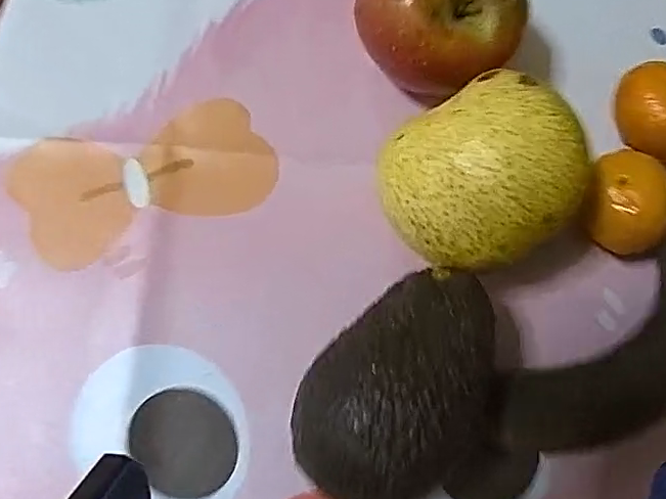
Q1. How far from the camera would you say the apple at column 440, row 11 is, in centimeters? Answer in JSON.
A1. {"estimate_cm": 20.6}

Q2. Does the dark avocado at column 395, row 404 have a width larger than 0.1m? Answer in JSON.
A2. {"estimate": false}

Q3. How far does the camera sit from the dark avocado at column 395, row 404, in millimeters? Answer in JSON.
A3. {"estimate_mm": 177}

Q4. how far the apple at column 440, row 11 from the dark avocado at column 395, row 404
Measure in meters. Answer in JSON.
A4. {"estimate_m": 0.134}

